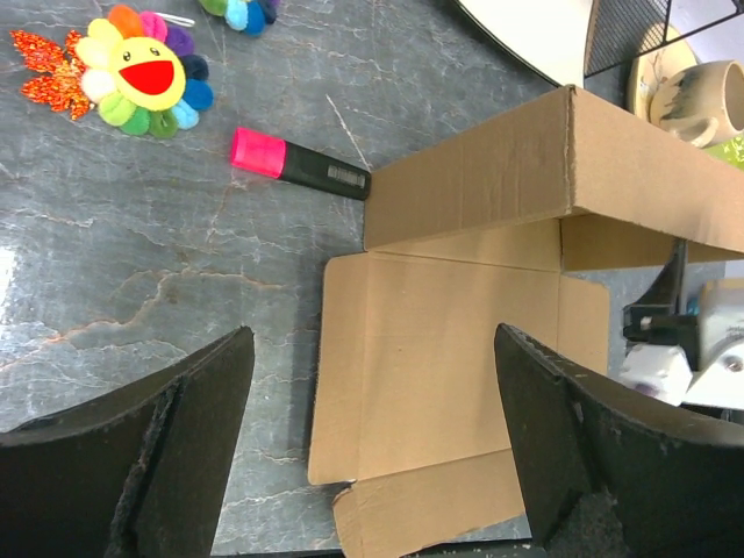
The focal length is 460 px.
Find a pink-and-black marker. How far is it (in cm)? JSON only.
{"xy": [262, 154], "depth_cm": 29.9}
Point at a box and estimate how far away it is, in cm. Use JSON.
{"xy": [562, 185], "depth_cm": 21.5}
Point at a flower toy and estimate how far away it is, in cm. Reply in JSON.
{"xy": [247, 20], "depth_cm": 29.1}
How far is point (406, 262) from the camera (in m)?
0.384
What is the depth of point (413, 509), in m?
0.382
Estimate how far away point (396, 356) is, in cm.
37.8
